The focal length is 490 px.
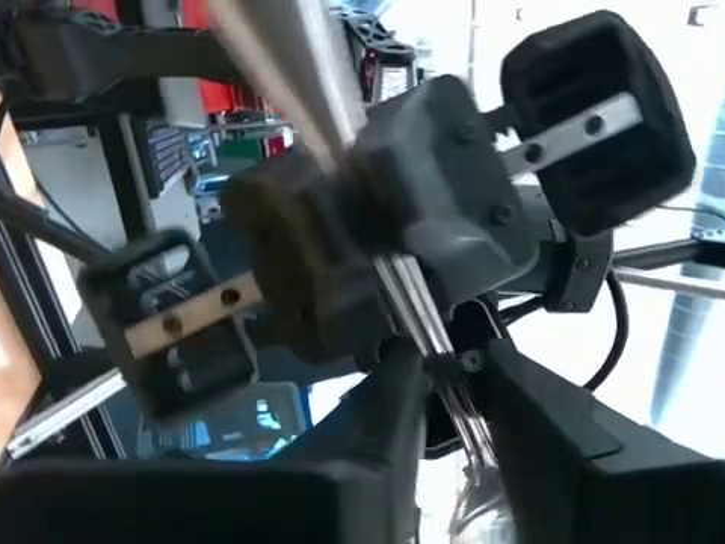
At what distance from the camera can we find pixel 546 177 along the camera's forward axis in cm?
15.9

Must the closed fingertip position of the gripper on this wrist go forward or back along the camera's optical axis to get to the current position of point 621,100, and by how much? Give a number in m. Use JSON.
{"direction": "forward", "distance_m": 0.032}

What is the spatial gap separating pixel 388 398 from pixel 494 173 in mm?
97

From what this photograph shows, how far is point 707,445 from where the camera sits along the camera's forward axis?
217.4cm

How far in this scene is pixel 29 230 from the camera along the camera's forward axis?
0.567 m

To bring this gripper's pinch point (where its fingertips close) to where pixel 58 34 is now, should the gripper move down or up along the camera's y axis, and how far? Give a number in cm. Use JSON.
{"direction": "up", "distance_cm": 23.6}

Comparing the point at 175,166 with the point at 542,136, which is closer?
the point at 542,136

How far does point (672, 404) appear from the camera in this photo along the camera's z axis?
6.939ft

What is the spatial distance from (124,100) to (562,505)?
1037 millimetres

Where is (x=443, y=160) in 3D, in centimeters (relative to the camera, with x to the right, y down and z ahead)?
(2.4, -3.2, 14.1)

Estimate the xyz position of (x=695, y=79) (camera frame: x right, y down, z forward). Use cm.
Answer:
(154.4, -89.5, 213.1)

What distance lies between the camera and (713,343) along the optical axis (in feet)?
6.579

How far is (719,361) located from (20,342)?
2.464 meters

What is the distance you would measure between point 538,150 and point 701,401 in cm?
254.2

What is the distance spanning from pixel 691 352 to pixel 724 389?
0.298m

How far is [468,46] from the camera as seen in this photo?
12.516ft

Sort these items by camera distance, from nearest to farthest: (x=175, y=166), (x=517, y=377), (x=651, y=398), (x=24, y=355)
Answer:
1. (x=517, y=377)
2. (x=24, y=355)
3. (x=175, y=166)
4. (x=651, y=398)

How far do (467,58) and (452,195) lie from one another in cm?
414.1

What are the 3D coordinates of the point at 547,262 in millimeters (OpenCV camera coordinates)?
(90, -5, 231)

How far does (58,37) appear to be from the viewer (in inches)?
18.56

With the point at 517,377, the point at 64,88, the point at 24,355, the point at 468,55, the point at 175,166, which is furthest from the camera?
the point at 468,55

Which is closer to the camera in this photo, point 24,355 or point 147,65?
point 147,65

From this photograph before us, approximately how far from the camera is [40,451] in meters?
0.623

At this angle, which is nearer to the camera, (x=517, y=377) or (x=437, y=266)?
(x=517, y=377)

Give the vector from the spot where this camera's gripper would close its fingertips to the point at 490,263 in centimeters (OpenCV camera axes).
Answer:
(1.9, -2.3, 3.8)

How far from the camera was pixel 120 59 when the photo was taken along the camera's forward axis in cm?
50.0

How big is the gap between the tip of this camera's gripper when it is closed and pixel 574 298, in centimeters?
15.6
